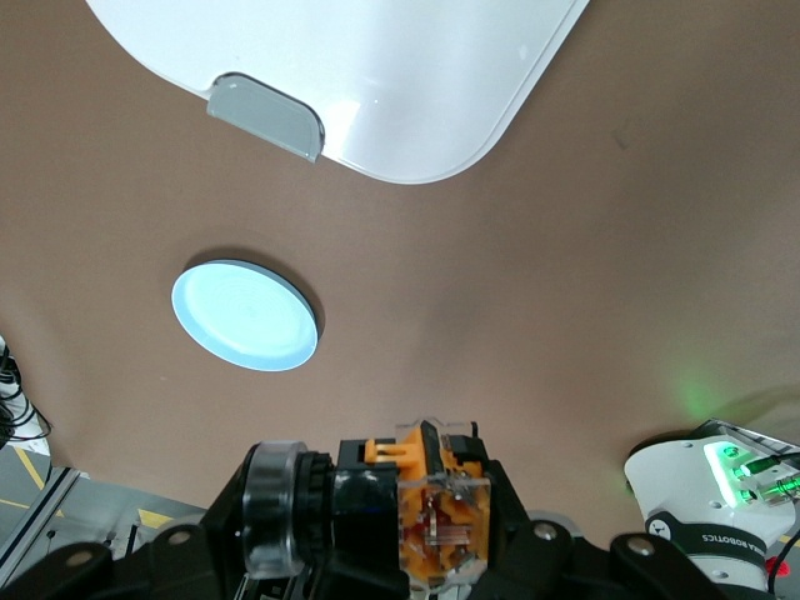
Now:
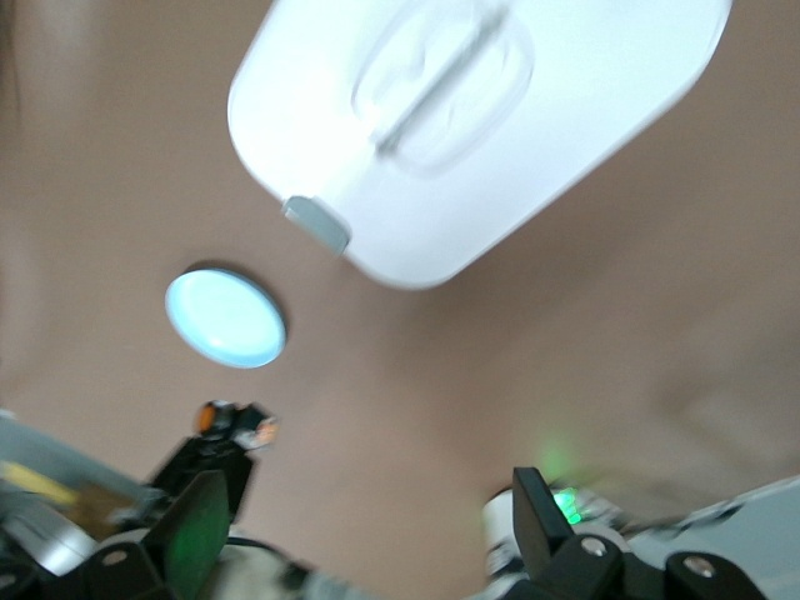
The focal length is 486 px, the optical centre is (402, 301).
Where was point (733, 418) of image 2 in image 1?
out of view
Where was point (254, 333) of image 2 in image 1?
[282, 326]
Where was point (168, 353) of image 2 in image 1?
[203, 374]
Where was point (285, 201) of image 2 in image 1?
[208, 98]
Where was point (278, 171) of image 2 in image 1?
[180, 53]
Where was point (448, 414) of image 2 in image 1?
[542, 367]
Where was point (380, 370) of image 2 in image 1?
[443, 333]
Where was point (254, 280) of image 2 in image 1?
[260, 261]
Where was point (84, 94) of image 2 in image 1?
out of view
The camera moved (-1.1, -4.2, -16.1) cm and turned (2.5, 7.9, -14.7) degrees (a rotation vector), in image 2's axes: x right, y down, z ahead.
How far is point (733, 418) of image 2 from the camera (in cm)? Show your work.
Match in image 1: out of view, so can't triangulate
Depth by eye: about 65.4 cm
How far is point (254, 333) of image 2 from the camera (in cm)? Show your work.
Match in image 1: (282, 326)
Lens distortion: small
With the camera's turn undone = (282, 326) rotated by (-2.5, -7.9, 14.7) degrees = (203, 307)
Disparity in x = 203 - 254 = -51 px
Pixels from centre = 203 - 402 = -199 px
Depth = (focal length * move right - pixels from centre * move ahead) / disparity = (486 * (-1.1) - (-199) * (-16.1)) / (-51) = (-534.6 - 3203.9) / (-51) = -3738.5 / (-51) = 73.3 cm
